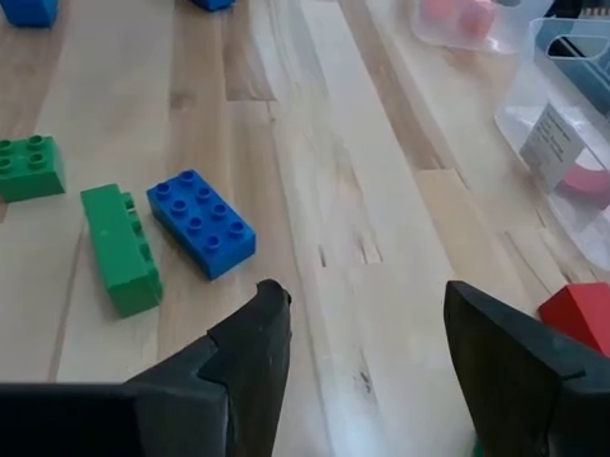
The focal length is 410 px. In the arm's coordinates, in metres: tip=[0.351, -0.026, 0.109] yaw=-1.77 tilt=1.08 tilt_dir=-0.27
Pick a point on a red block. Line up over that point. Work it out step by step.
Red block: pixel (592, 321)
Going straight down, the gripper lands at: (317, 426)
Error right in the image: about 0.144 m
Error up in the image: about 0.050 m
Image right, in the arm's axes = (cos(yaw), sin(yaw)) = (cos(-1.77), sin(-1.77)) = (-0.198, -0.980)
Image up, in the arm's axes = (-sin(yaw), cos(yaw)) = (0.980, -0.198)
Move = error right * image right + error up * image up = 0.144 * (-0.198, -0.980) + 0.050 * (0.980, -0.198) = (0.020, -0.151) m
Target = tip + move = (0.351, -0.026) + (0.020, -0.151) = (0.371, -0.177) m
Length of the move = sqrt(0.020^2 + (-0.151)^2) = 0.152 m
Already lined up (within 0.02 m)? 0.152 >= 0.02, so no
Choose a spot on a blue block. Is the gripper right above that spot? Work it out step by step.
Blue block: pixel (200, 222)
Going straight down, the gripper lands at: (317, 426)
Error right in the image: about -0.071 m
Error up in the image: about 0.098 m
Image right, in the arm's axes = (cos(yaw), sin(yaw)) = (cos(-1.77), sin(-1.77)) = (-0.198, -0.980)
Image up, in the arm's axes = (-sin(yaw), cos(yaw)) = (0.980, -0.198)
Move = error right * image right + error up * image up = -0.071 * (-0.198, -0.980) + 0.098 * (0.980, -0.198) = (0.110, 0.050) m
Target = tip + move = (0.351, -0.026) + (0.110, 0.050) = (0.461, 0.024) m
Length of the move = sqrt(0.110^2 + 0.050^2) = 0.121 m
Lined up (within 0.02 m)? 0.121 >= 0.02, so no
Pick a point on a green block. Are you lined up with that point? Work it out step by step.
Green block: pixel (121, 248)
Going straight down, the gripper lands at: (317, 426)
Error right in the image: about -0.103 m
Error up in the image: about 0.069 m
Image right, in the arm's axes = (cos(yaw), sin(yaw)) = (cos(-1.77), sin(-1.77)) = (-0.198, -0.980)
Image up, in the arm's axes = (-sin(yaw), cos(yaw)) = (0.980, -0.198)
Move = error right * image right + error up * image up = -0.103 * (-0.198, -0.980) + 0.069 * (0.980, -0.198) = (0.088, 0.087) m
Target = tip + move = (0.351, -0.026) + (0.088, 0.087) = (0.439, 0.061) m
Length of the move = sqrt(0.088^2 + 0.087^2) = 0.124 m
Lined up (within 0.02 m)? 0.124 >= 0.02, so no
